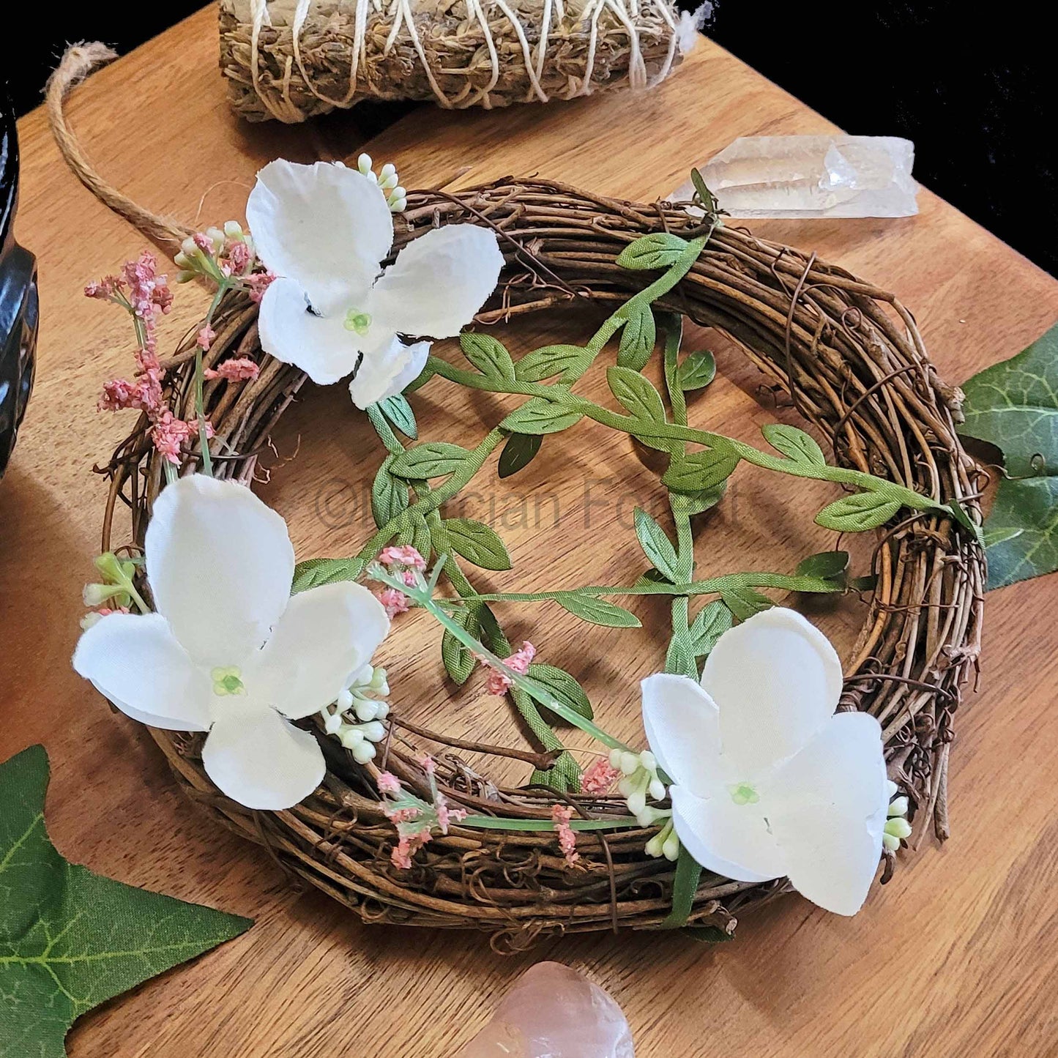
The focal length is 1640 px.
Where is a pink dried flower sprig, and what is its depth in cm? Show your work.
Position in the image: (415, 813)
Endpoints: (408, 870), (425, 756)
Size in pixels = √((425 - 408)² + (870 - 756)²) = 115 px
Physical size ≈ 2.1 cm
Distance = focal length × physical size / size in pixels = 1640 × 2.1 / 115 = 29.9 cm
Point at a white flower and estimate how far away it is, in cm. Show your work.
Position in the image: (232, 643)
Endpoints: (175, 482), (289, 805)
Size in pixels = √((289 - 175)² + (805 - 482)²) = 343 px
Physical size ≈ 6.3 cm
Distance = focal length × physical size / size in pixels = 1640 × 6.3 / 343 = 30.1 cm
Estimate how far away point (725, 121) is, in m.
0.437
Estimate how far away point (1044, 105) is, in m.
0.564
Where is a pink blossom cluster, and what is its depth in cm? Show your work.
Position in the image: (148, 373)
Endpoints: (129, 261), (165, 458)
Size in pixels = √((165 - 129)² + (458 - 261)²) = 200 px
Physical size ≈ 4.0 cm
Distance = focal length × physical size / size in pixels = 1640 × 4.0 / 200 = 32.8 cm
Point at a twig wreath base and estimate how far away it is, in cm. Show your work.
Position in the image: (826, 389)
Endpoints: (293, 877), (896, 306)
Size in pixels = √((896 - 293)² + (877 - 306)²) = 830 px
Physical size ≈ 17.5 cm
Distance = focal length × physical size / size in pixels = 1640 × 17.5 / 830 = 34.6 cm
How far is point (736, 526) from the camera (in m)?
0.374
